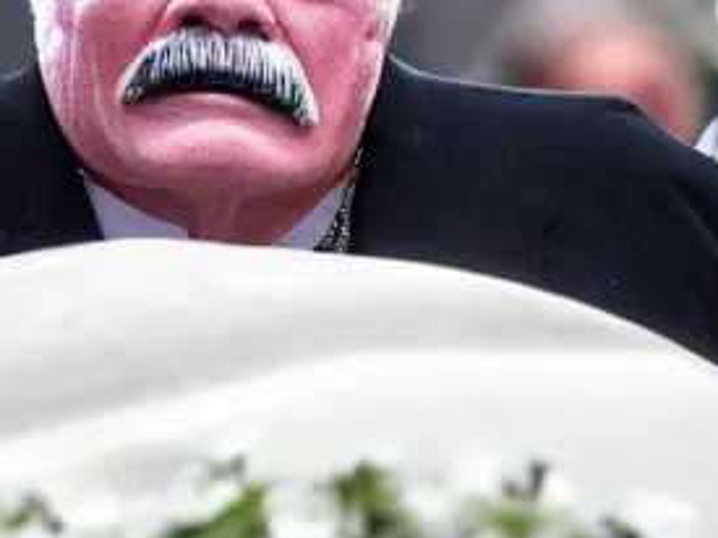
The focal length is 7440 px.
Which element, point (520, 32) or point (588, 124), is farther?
point (520, 32)

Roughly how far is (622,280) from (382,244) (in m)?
0.35

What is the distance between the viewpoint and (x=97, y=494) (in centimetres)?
584

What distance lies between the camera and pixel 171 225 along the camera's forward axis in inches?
330

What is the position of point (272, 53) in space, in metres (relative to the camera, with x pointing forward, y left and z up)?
(8.07, 0.09, 0.23)

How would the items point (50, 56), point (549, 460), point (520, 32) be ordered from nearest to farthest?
point (549, 460) < point (50, 56) < point (520, 32)

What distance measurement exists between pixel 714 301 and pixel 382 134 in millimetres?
687

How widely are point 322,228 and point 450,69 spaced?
5116cm

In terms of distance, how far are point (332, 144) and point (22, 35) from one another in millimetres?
55753

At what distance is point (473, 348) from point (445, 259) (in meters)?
2.01

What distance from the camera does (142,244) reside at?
21.1 ft

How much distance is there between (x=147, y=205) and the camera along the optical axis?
841 centimetres

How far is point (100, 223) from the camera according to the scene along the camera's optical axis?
27.6 ft

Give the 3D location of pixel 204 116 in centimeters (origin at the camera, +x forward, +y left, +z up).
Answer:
(806, 17, 17)

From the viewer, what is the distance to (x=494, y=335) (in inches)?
250

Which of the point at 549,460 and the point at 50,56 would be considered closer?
the point at 549,460

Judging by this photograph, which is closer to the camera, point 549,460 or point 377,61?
point 549,460

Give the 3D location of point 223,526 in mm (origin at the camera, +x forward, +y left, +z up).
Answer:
(5523, 101, -191)

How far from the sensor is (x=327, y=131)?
8.18 metres

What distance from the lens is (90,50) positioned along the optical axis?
27.0ft

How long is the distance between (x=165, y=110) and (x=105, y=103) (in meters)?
0.14

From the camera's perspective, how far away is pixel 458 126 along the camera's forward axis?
28.5 feet

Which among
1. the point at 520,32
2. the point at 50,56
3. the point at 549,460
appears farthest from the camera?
the point at 520,32
